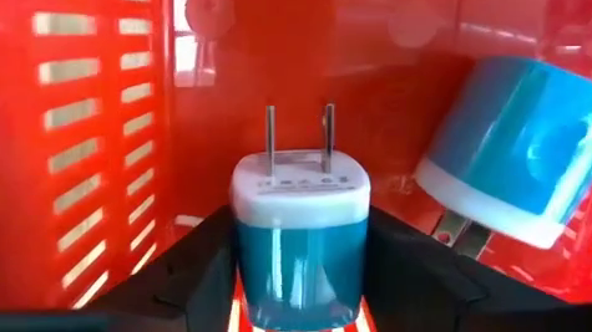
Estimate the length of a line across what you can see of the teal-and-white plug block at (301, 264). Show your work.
True span: about 4.4 cm
Edges: (300, 150), (303, 331)
Span in the image = sqrt((303 - 300)^2 + (331 - 150)^2) = 181 px
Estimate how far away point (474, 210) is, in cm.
8.9
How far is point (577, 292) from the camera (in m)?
0.12
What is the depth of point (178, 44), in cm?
10.1
